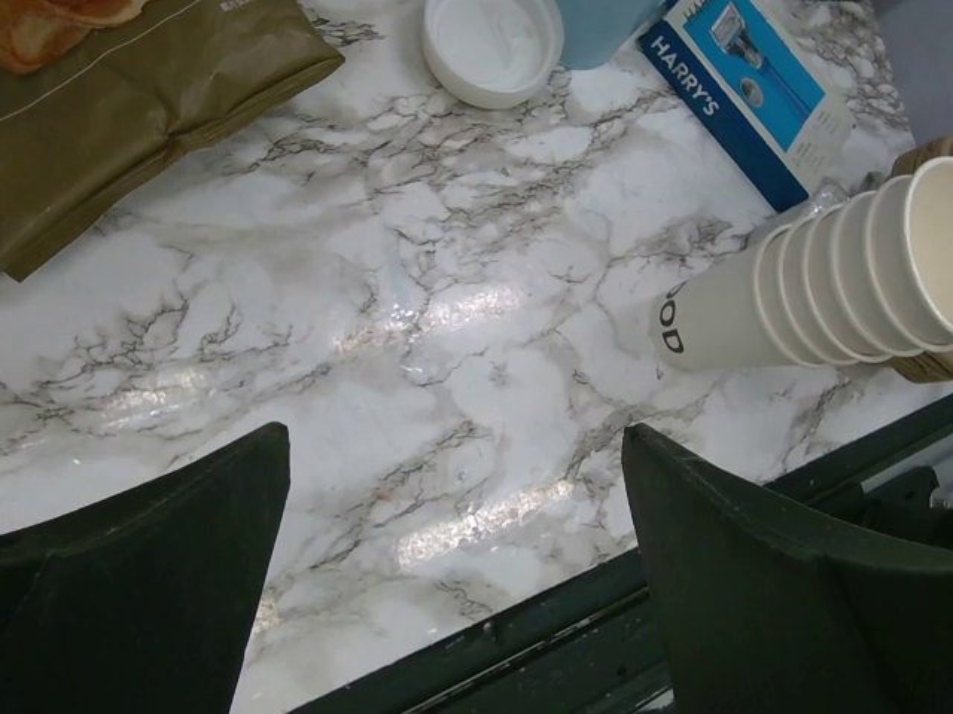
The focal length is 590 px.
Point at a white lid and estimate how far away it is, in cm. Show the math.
Location: (492, 51)
Edges: (426, 54), (559, 54)
Apparent size = 559 - 426 = 133 px
True size ≈ 9.1 cm
Distance from the camera = focal length × true size / apparent size = 590 × 9.1 / 133 = 40.4 cm
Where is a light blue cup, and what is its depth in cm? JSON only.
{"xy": [597, 26], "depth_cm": 41.4}
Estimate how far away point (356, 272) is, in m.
0.353
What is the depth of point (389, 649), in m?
0.330
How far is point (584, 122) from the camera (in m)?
0.438
